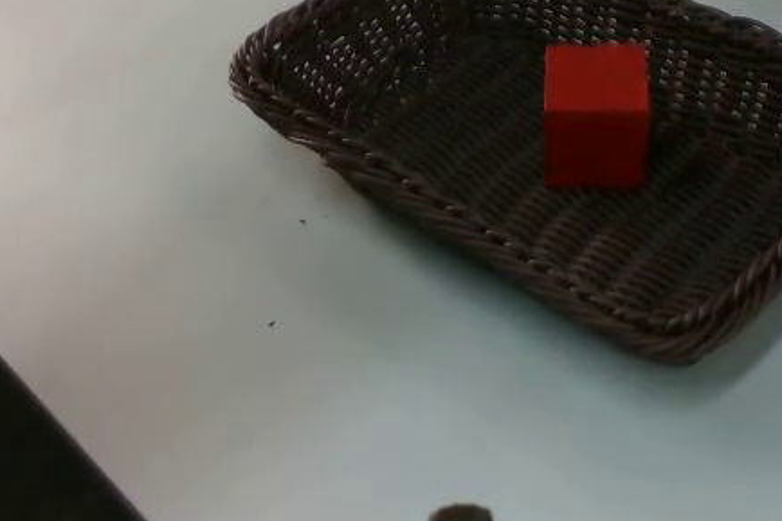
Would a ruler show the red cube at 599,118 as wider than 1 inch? yes
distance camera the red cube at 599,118 approx. 50.4 centimeters
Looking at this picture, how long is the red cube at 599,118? approx. 6.7 centimeters
